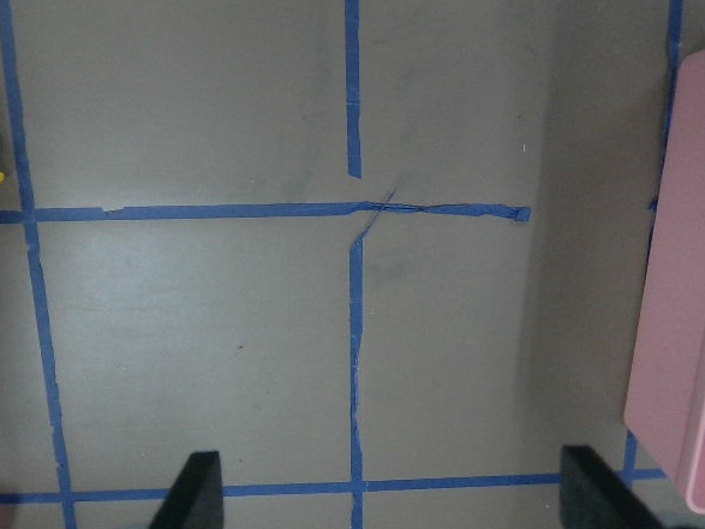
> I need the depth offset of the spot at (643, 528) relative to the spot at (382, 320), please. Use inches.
-13.0 in.
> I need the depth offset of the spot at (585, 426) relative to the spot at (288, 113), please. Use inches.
2.7 in.
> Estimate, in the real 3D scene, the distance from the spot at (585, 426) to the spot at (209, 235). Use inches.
13.5 in.
